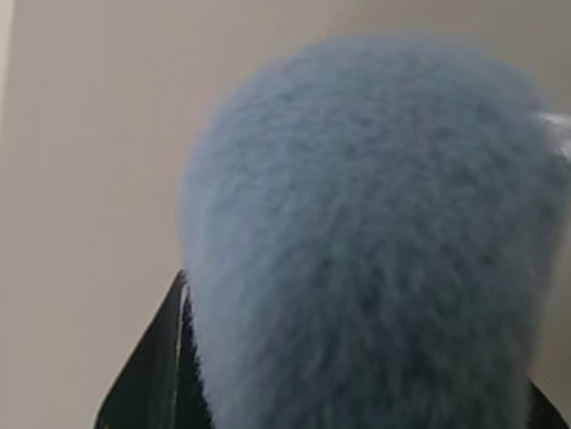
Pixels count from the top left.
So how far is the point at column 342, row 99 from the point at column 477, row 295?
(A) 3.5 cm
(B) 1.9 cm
B
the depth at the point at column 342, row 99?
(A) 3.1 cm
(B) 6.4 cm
B
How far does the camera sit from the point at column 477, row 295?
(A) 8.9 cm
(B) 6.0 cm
B
